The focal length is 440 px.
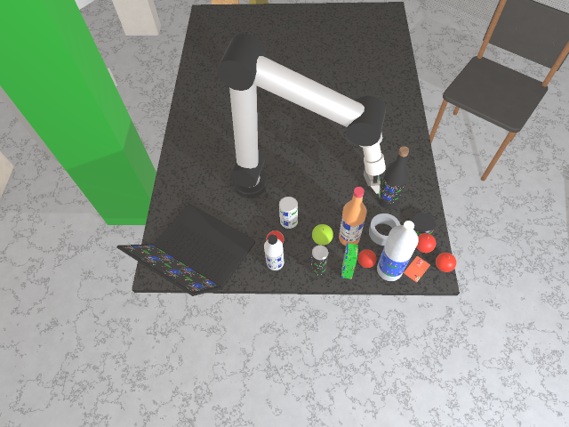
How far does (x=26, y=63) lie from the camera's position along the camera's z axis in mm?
1537

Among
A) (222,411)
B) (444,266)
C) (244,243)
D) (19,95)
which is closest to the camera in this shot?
(444,266)

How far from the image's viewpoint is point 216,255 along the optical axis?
1.541 m

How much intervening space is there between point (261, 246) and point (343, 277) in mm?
309

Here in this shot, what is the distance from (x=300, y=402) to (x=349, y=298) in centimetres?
56.8

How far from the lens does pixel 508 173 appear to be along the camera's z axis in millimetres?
2643

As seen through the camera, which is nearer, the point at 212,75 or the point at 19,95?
the point at 19,95

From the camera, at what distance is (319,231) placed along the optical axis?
1515 millimetres

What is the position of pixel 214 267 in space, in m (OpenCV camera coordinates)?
(-0.243, 0.187, 1.517)

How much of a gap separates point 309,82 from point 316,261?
22.00 inches

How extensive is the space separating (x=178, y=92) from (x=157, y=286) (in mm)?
934

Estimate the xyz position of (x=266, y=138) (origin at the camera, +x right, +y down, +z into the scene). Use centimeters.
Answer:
(-7.6, -31.4, 182.6)

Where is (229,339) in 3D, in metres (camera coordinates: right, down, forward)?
(-0.273, 0.629, 2.181)

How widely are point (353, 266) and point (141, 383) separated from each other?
130.2 cm

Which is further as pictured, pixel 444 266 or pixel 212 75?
pixel 212 75

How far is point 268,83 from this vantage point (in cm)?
119.2

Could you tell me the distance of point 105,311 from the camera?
7.461 ft

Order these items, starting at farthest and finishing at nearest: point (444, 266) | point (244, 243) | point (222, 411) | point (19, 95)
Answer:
point (222, 411), point (19, 95), point (244, 243), point (444, 266)

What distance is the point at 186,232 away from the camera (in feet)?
5.220

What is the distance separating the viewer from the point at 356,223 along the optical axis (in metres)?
1.414

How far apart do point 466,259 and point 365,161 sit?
1.273 meters

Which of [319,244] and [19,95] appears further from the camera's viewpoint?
[19,95]

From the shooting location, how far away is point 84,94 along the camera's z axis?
1659mm
